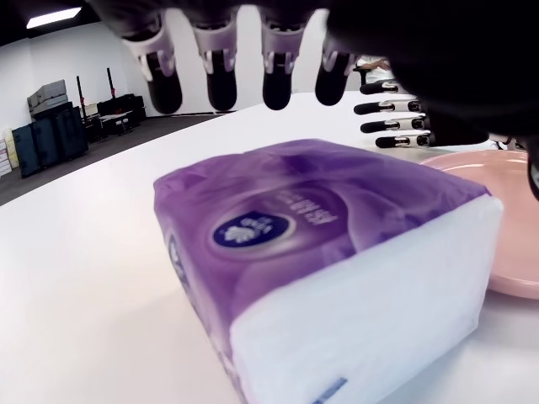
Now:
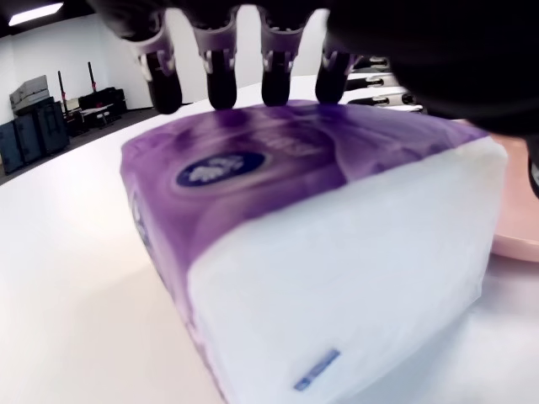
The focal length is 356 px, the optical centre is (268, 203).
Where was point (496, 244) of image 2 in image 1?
[492, 282]
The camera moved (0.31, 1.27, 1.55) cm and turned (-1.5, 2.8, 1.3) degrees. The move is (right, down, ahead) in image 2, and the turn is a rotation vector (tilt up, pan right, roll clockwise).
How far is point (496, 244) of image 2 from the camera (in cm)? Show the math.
In image 1: (492, 282)
Lens distortion: too large to triangulate
Estimated depth ≈ 11.0 cm
